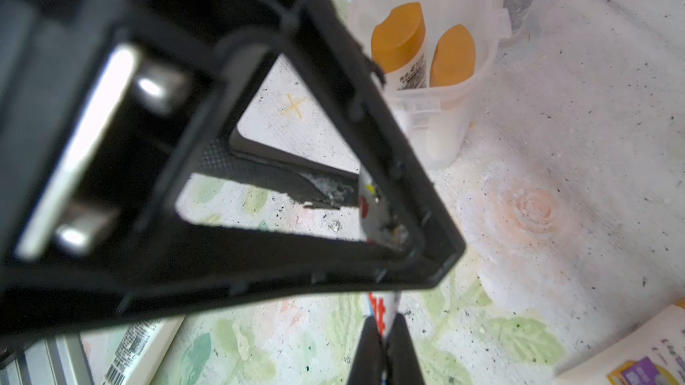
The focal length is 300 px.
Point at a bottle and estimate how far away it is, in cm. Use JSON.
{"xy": [148, 337], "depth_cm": 24.0}
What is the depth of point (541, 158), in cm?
26.4
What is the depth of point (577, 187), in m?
0.253
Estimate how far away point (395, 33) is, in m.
0.178
